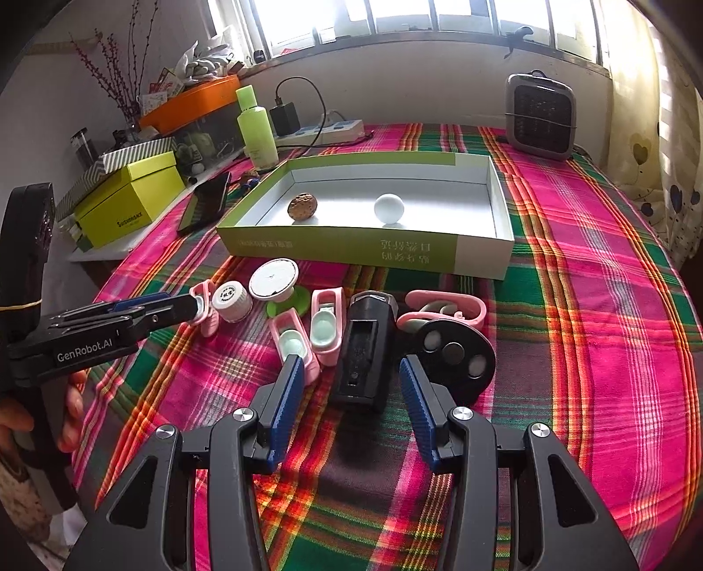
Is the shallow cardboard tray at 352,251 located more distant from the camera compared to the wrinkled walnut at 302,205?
No
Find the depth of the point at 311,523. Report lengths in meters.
Its depth is about 0.093 meters.
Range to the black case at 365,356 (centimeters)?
Maybe 13.0 centimeters.
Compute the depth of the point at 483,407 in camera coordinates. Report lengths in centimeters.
The depth is 11.7 centimeters.
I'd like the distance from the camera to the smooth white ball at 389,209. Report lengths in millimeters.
217 millimeters, roughly.
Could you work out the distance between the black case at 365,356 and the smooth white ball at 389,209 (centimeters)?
It comes to 13.6 centimeters.
